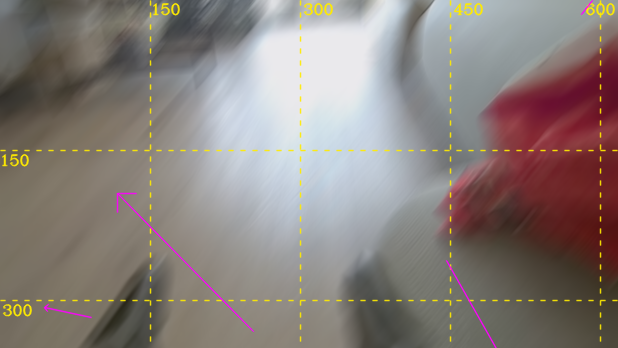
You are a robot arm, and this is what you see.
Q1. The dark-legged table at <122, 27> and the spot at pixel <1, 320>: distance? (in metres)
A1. 2.36

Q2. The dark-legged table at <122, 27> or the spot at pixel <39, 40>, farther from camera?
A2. dark-legged table at <122, 27>

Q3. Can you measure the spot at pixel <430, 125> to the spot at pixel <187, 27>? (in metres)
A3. 2.50

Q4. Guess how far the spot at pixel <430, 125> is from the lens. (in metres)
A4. 1.53

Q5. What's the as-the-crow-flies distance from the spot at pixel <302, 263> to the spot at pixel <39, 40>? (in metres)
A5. 1.79

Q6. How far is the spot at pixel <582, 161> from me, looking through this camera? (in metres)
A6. 0.25

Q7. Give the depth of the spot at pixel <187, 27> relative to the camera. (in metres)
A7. 3.45

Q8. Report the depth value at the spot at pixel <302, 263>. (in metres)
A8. 0.94

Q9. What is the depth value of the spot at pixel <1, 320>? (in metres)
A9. 0.83

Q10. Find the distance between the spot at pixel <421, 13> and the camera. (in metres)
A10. 1.73

